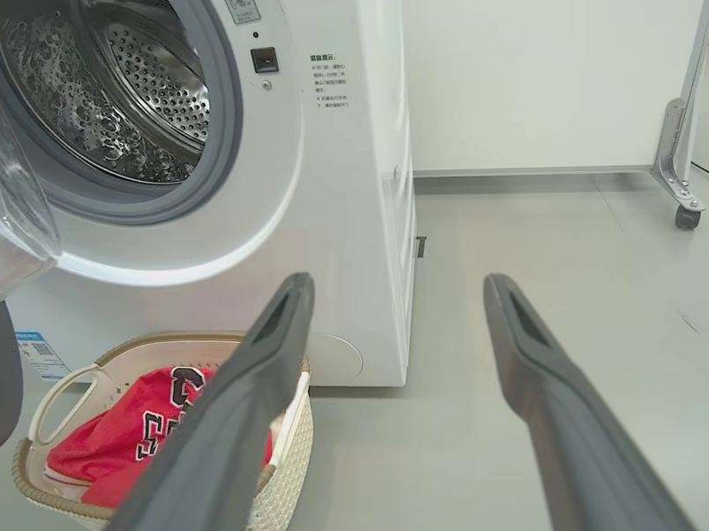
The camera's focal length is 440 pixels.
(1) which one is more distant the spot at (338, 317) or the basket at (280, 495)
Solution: The spot at (338, 317)
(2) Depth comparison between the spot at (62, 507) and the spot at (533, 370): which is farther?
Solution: The spot at (62, 507)
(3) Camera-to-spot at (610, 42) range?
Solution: Roughly 84.8 cm
